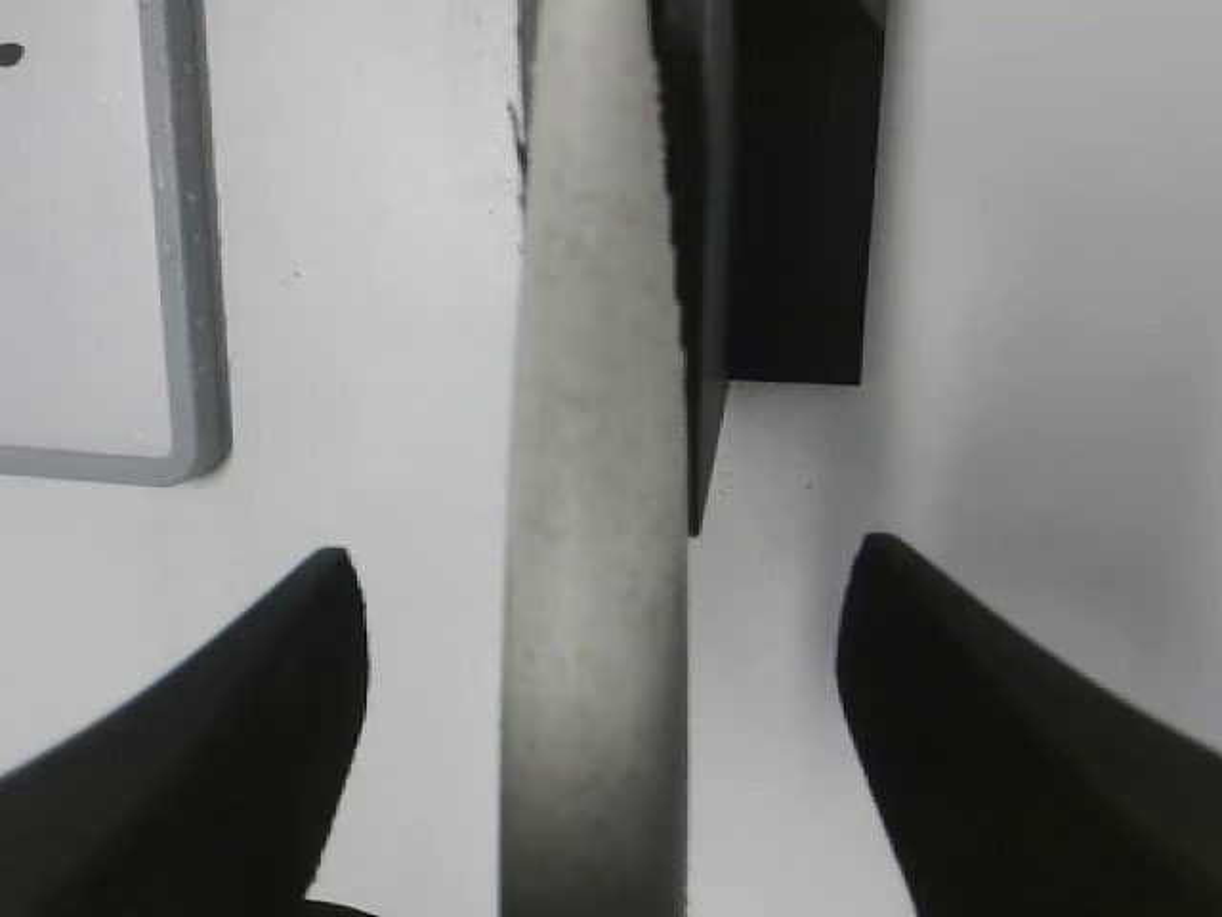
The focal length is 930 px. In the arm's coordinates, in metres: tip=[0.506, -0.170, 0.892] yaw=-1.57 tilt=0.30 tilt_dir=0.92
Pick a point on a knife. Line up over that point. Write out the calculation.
Knife: at (589, 575)
Spot straight below the gripper: (605, 618)
Offset right in the image ≈ 0.006 m
Offset up in the image ≈ 0.020 m
Image right, in the arm's axes = (cos(yaw), sin(yaw)) = (cos(-1.57), sin(-1.57)) = (0.001, -1.000)
Image up, in the arm's axes = (-sin(yaw), cos(yaw)) = (1.000, 0.001)
Move = offset right * image right + offset up * image up = 0.006 * (0.001, -1.000) + 0.020 * (1.000, 0.001) = (0.020, -0.006) m
New position = tip + move = (0.506, -0.170) + (0.020, -0.006) = (0.526, -0.176) m
Length of the move = sqrt(0.020^2 + (-0.006)^2) = 0.021 m
Lined up before the move (within 0.02 m)? 0.021 >= 0.02, so no
